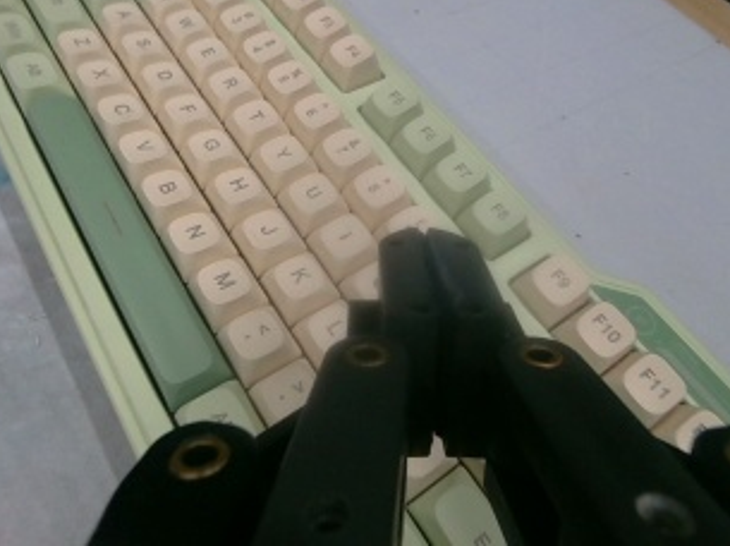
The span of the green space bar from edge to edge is 17 millimetres.
